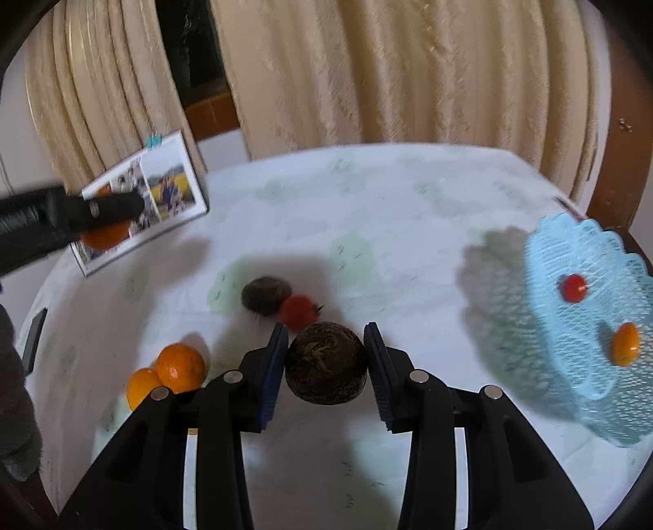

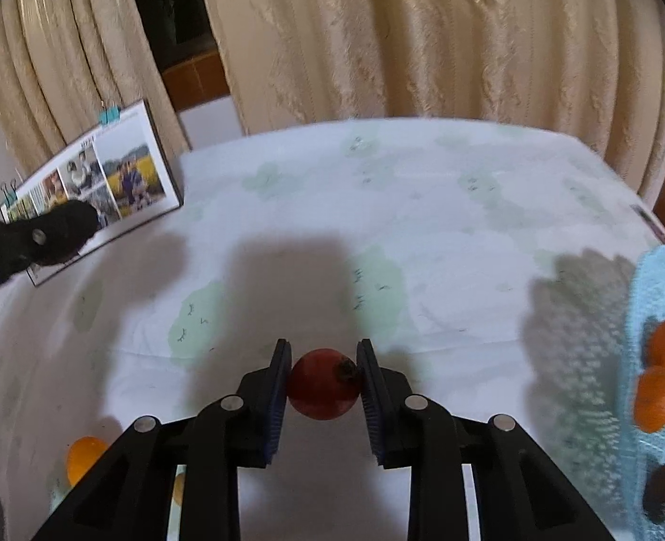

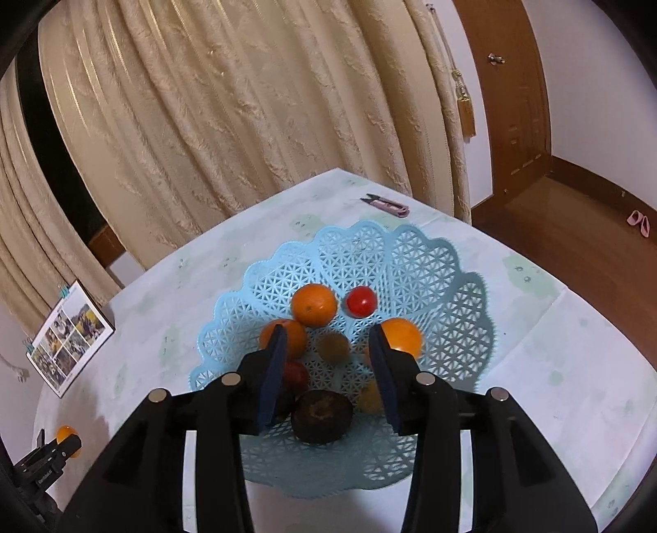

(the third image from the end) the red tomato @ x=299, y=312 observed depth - 17.4 centimeters
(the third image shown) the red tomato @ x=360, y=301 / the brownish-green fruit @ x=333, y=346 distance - 4.4 centimeters
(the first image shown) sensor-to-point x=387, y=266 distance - 22.0 centimeters
